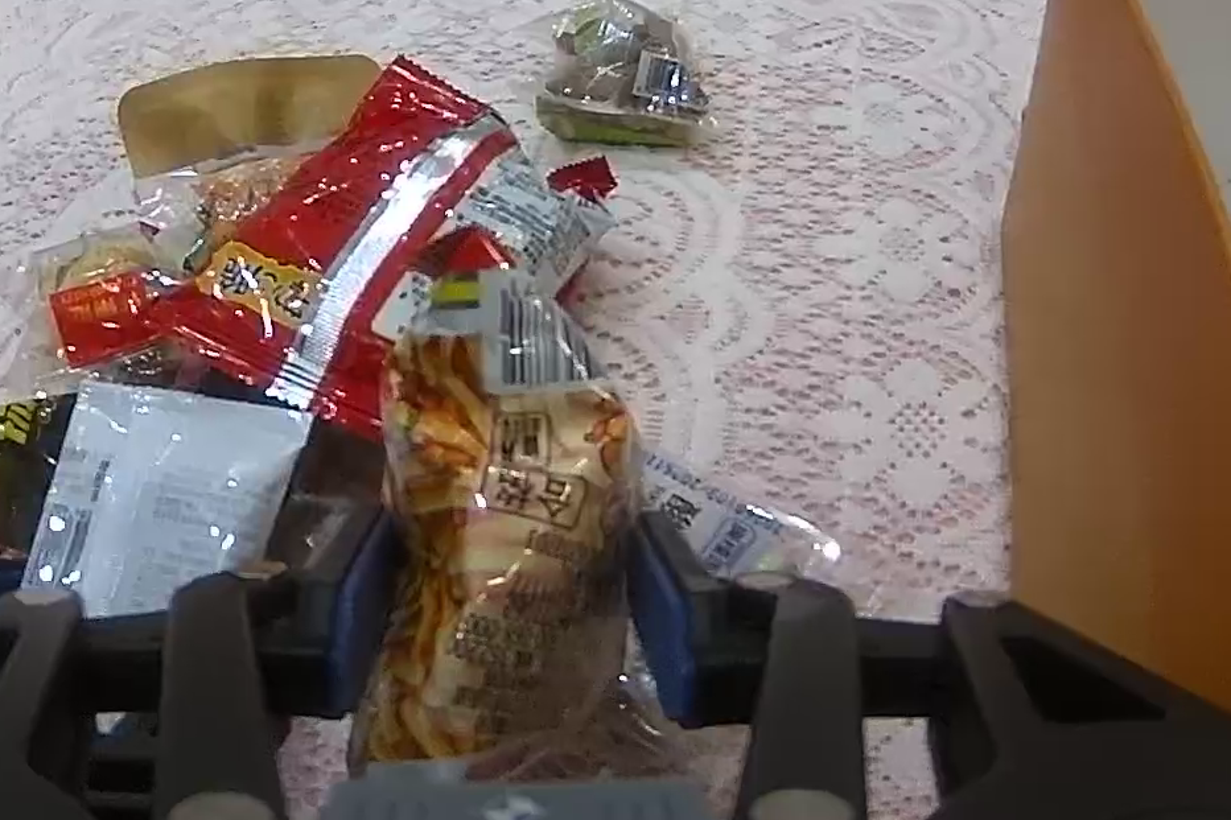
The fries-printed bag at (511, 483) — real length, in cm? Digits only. 6.7
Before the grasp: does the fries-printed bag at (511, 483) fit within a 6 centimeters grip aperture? yes
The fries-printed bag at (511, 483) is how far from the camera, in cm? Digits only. 13.0
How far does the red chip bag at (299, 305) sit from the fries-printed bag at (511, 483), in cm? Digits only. 11.1
